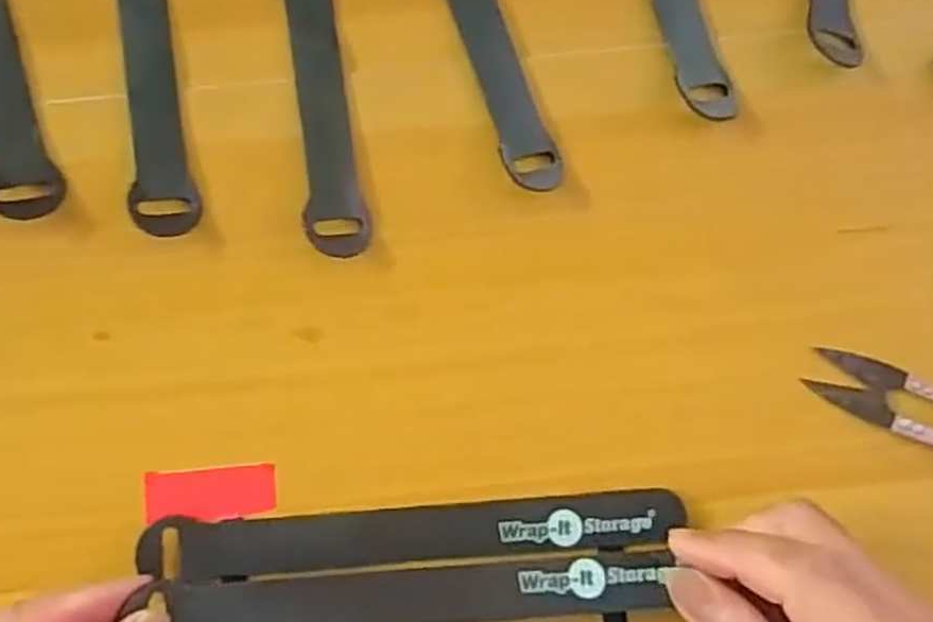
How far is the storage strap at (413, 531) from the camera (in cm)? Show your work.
Endpoints: (136, 552), (687, 521)
Real span ≈ 20.3 cm
Span in the image = sqrt((687 - 136)^2 + (552 - 521)^2) = 552 px
Focal length ≈ 820 px
Distance = focal length * real span / span in the image = 820 * 20.3 / 552 = 30.2 cm
